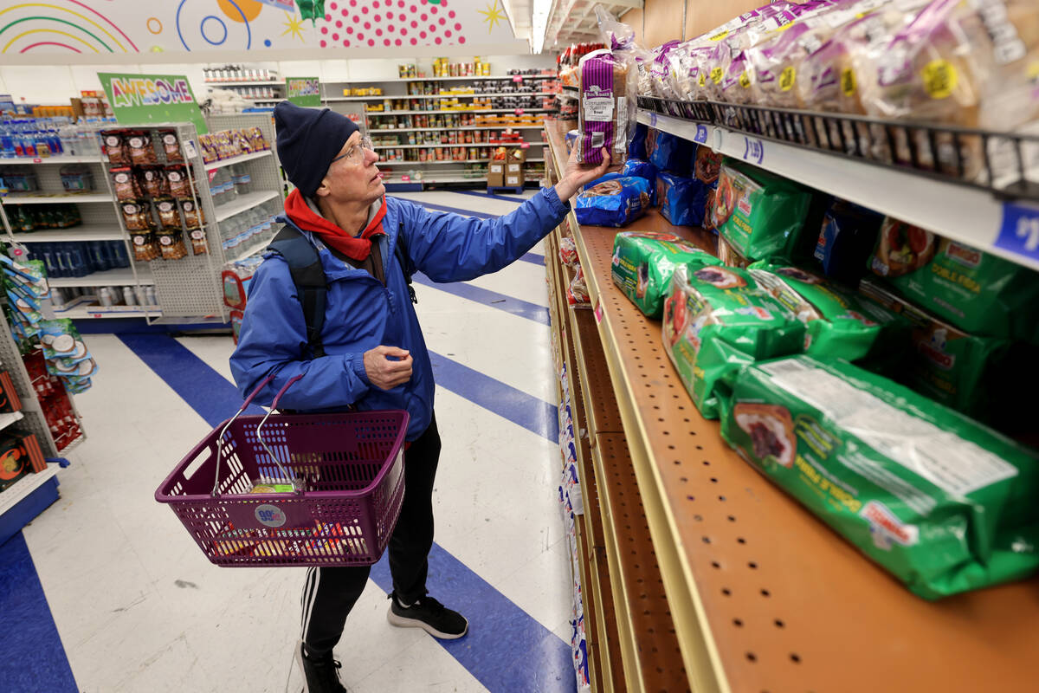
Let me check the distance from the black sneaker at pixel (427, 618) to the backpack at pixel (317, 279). About 100 cm.
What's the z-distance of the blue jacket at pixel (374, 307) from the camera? About 136 cm.
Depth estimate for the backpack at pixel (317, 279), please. About 128 cm.
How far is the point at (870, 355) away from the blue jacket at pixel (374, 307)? About 92 cm.
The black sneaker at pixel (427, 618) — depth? About 176 cm.
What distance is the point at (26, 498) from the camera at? About 219 cm.
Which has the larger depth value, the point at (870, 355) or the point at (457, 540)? The point at (457, 540).
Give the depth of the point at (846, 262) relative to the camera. About 93 cm.
